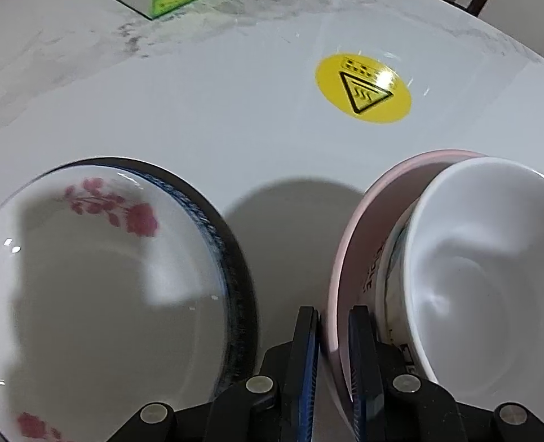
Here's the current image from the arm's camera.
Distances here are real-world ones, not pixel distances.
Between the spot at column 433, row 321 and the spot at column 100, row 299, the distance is 18.3cm.
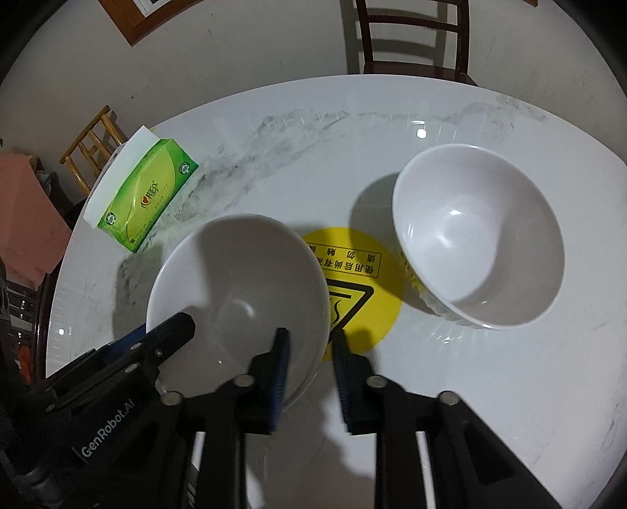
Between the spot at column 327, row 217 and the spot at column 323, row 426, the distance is 15.7cm.
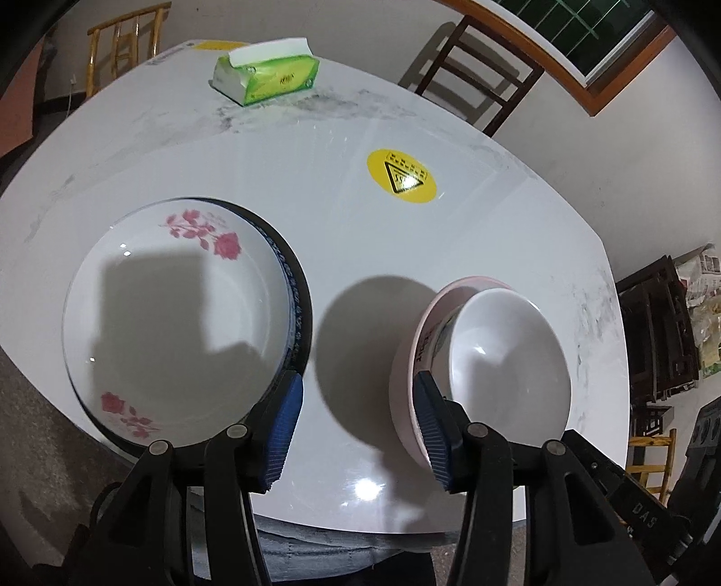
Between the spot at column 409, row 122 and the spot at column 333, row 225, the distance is 29.1cm.
